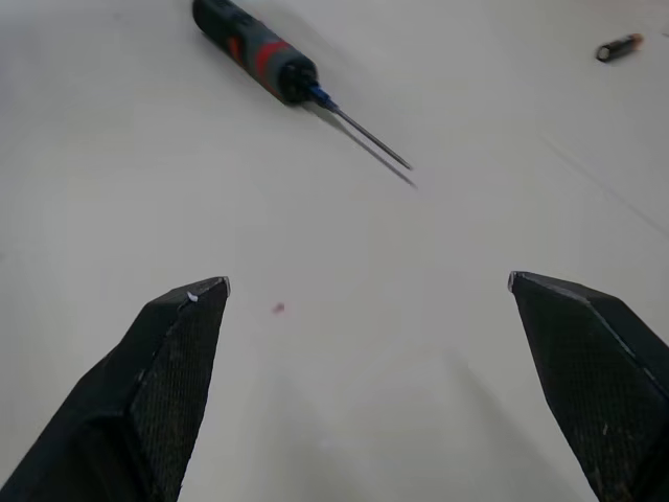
| the surface at (546, 318) distance from viewpoint | 8.7 centimetres |
| the surface at (132, 410) z distance from camera | 5.6 centimetres |
| depth order the surface at (248, 21) vs the surface at (626, 434) - farther | The surface at (248, 21) |
| the surface at (557, 335) ↔ the surface at (626, 434) distance | 2.2 centimetres |
| closest to lens, the surface at (404, 196) or the surface at (601, 407) | The surface at (601, 407) |
| range the surface at (546, 318) to the surface at (248, 21) | 33.0 centimetres |
| estimated depth of the surface at (557, 335) | 8.2 centimetres |
